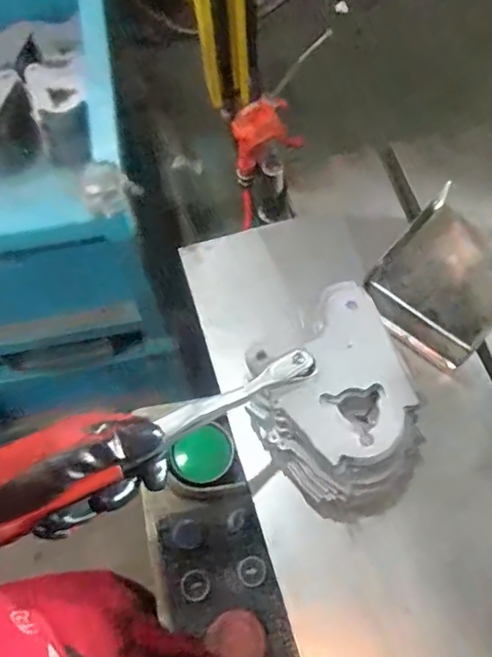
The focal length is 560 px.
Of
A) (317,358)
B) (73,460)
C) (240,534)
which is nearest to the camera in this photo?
(73,460)

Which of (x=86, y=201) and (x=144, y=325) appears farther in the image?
(x=144, y=325)

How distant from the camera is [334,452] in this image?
17.50 inches

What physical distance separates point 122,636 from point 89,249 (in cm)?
53.5

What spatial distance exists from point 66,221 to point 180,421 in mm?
411

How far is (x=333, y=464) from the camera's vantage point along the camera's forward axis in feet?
1.45

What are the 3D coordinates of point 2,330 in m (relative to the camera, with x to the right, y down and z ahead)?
(-0.418, 0.003, 0.984)

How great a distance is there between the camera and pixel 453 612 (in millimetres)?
492

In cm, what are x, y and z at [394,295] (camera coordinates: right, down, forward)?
(15.3, -3.4, 56.8)

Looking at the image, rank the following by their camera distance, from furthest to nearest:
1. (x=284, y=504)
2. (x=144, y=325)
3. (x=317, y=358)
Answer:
(x=144, y=325)
(x=284, y=504)
(x=317, y=358)

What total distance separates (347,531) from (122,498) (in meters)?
0.24

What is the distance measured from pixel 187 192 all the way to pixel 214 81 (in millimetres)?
1215

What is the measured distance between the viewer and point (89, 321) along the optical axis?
3.319 ft

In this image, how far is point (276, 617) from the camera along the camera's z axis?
568 millimetres

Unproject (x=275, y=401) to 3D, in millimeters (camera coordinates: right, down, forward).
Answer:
(25, 60, 465)

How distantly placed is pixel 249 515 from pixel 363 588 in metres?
0.14

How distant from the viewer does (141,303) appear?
993 mm

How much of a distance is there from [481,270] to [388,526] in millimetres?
281

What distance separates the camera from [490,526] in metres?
0.52

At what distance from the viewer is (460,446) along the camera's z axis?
1.820ft

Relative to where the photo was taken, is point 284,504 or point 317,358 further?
point 284,504

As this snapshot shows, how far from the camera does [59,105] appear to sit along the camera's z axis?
1.03 metres

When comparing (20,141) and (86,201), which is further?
(20,141)
